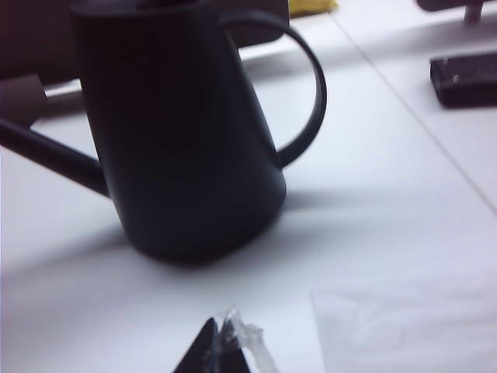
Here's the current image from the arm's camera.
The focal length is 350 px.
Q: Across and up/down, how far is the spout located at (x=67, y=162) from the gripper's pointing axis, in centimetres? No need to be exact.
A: 14 cm left, then 5 cm down
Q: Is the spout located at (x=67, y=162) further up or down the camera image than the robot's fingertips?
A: up
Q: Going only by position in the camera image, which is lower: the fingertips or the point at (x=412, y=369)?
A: the point at (x=412, y=369)
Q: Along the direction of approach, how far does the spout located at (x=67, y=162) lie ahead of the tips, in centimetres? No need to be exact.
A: 18 cm
